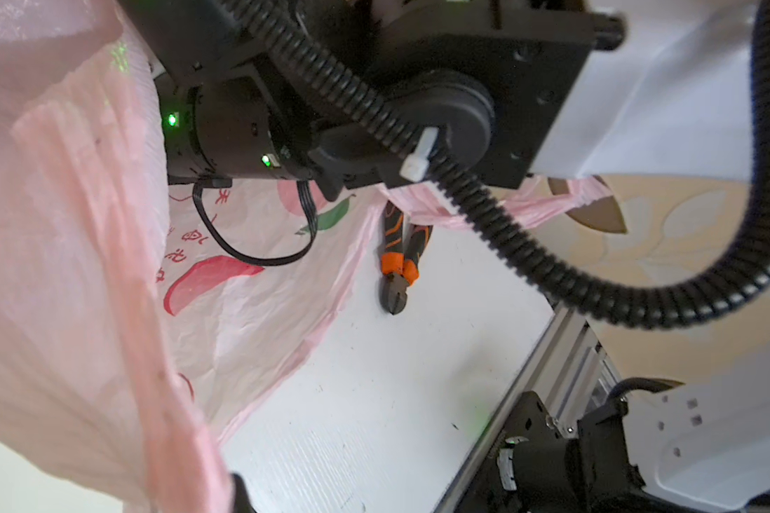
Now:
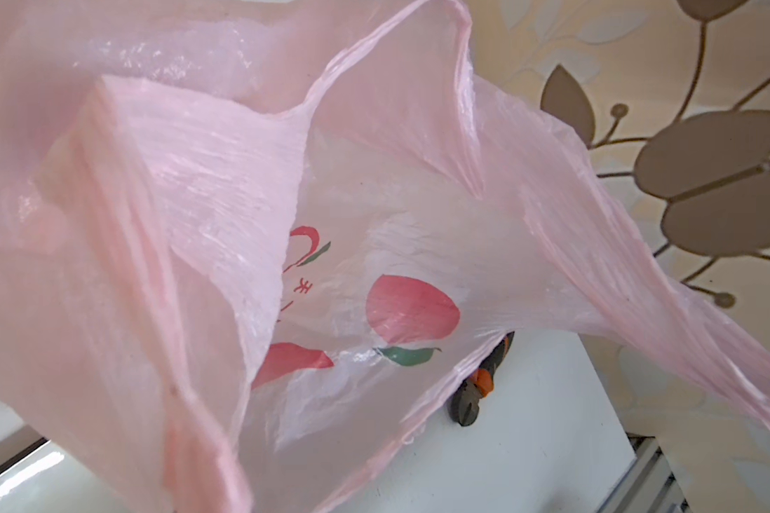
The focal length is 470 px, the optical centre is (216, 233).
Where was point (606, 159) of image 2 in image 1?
hidden
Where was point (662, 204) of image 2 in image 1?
hidden
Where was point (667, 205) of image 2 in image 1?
hidden
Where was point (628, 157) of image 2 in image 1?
hidden
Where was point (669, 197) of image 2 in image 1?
hidden
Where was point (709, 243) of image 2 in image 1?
hidden
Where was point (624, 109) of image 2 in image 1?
out of view
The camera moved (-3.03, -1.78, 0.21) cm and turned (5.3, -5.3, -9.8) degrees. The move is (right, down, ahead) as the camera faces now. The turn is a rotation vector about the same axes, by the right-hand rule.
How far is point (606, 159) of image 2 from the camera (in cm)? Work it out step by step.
In image 1: hidden, so can't triangulate
Estimated depth: about 59.7 cm
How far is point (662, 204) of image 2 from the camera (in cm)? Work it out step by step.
In image 1: hidden, so can't triangulate
Estimated depth: about 56.1 cm
